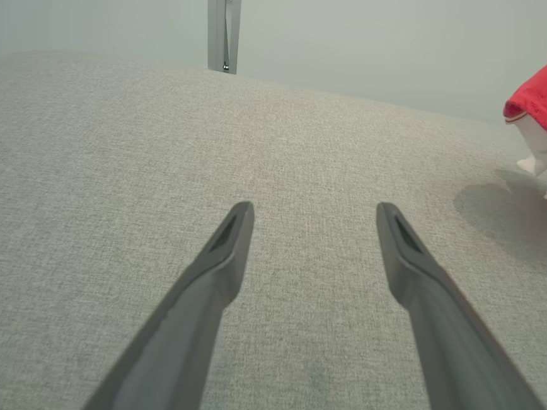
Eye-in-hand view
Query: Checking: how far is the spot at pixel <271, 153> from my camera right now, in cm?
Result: 25.6 cm
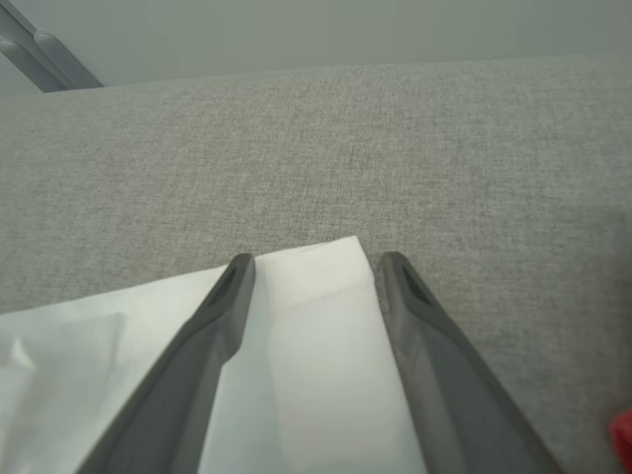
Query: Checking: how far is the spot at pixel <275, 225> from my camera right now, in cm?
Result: 11.7 cm
